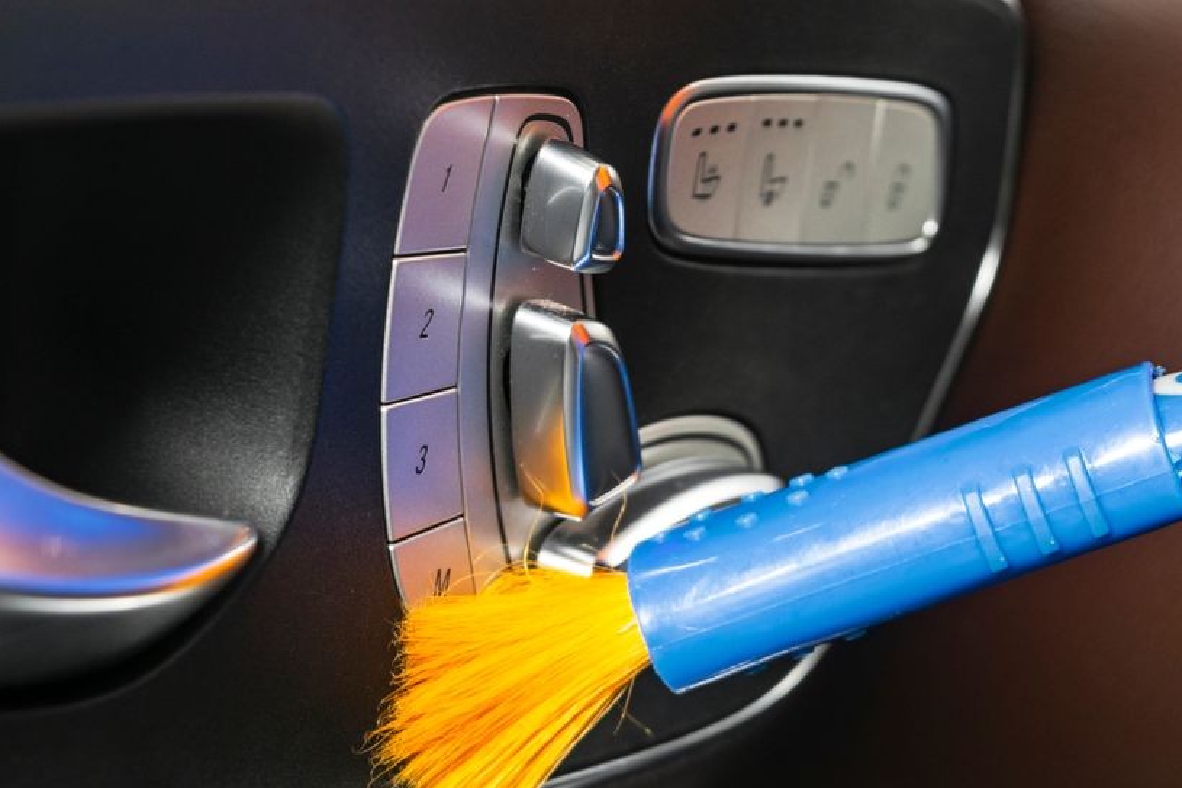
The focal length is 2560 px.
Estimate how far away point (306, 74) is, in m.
0.342
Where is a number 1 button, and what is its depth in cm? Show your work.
Position in the image: (444, 177)
Edges: (421, 253), (469, 97)
Apparent span = √((469 - 421)² + (253 - 97)²) = 163 px
Actual span ≈ 2.3 cm
Depth = focal length · actual span / apparent span = 2560 · 2.3 / 163 = 36.1 cm
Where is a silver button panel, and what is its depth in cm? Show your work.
Position in the image: (457, 337)
Edges: (427, 597), (489, 96)
Apparent span = √((489 - 427)² + (597 - 96)²) = 505 px
Actual span ≈ 7.4 cm
Depth = focal length · actual span / apparent span = 2560 · 7.4 / 505 = 37.5 cm
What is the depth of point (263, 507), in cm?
36.5
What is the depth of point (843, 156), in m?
0.429
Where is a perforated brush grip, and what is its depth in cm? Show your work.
Position in the image: (907, 531)
Edges: (640, 626), (1162, 443)
Apparent span = √((1162 - 640)² + (626 - 443)²) = 553 px
Actual span ≈ 7.8 cm
Depth = focal length · actual span / apparent span = 2560 · 7.8 / 553 = 36.1 cm
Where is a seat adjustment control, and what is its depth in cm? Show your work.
Position in the image: (569, 409)
Edges: (551, 304), (585, 514)
Apparent span = √((585 - 551)² + (514 - 304)²) = 213 px
Actual span ≈ 3.2 cm
Depth = focal length · actual span / apparent span = 2560 · 3.2 / 213 = 38.5 cm
